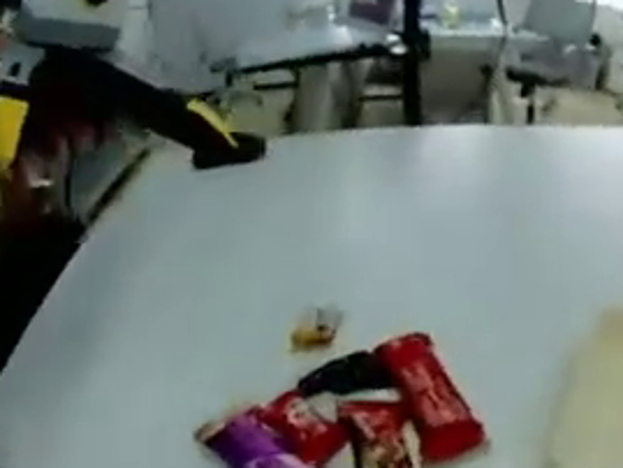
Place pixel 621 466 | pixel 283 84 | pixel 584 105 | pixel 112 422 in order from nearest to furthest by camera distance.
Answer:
pixel 621 466 → pixel 112 422 → pixel 584 105 → pixel 283 84

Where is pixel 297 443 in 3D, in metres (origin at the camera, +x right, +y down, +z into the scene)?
(-0.012, 0.099, 0.224)

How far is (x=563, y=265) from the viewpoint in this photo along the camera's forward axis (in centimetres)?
34.1

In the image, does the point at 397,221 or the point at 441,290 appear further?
the point at 397,221

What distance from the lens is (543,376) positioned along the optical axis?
0.246m

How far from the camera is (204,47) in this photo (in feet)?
13.669

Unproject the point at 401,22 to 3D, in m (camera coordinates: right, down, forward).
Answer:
(0.150, -0.412, 0.883)

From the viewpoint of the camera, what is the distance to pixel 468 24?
2127mm

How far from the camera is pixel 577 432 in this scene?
0.204m

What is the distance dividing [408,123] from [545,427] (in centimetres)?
83.9

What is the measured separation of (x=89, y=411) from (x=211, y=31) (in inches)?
171.53

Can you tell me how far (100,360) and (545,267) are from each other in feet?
1.103

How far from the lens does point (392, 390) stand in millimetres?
256

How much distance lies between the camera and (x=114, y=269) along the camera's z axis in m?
0.422

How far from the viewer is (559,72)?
226.9 cm

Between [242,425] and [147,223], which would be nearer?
[242,425]

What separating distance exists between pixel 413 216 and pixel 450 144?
0.215 meters

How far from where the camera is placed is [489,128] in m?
0.661

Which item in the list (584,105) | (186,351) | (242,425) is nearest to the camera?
(242,425)

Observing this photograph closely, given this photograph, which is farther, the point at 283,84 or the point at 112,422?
the point at 283,84

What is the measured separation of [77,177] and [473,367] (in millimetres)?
2603

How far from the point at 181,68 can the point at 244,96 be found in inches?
27.05

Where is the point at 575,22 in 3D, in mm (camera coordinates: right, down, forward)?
(1408, -1265, 2329)
